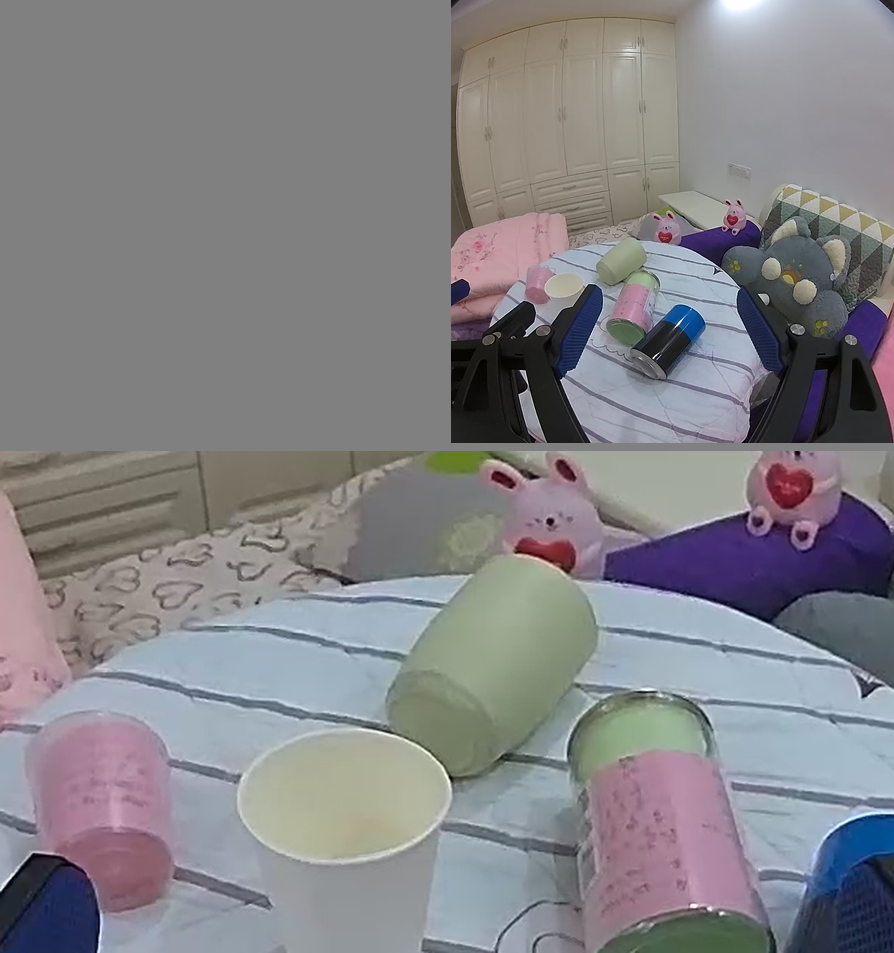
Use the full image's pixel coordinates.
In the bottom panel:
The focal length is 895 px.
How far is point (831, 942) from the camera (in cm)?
26.2
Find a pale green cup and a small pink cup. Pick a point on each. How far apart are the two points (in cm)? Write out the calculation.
Pale green cup: pixel (497, 666), depth ~ 41.6 cm
Small pink cup: pixel (106, 803), depth ~ 33.4 cm
Offset in the image plane ~ 16.7 cm
Depth offset = 41.6 - 33.4 = 8.2 cm
Total distance = sqrt(offset in the image plane**2 + depth offset**2) = sqrt(16.7**2 + 8.2**2) = 18.6 cm
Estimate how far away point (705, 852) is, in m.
0.292
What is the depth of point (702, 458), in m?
1.518
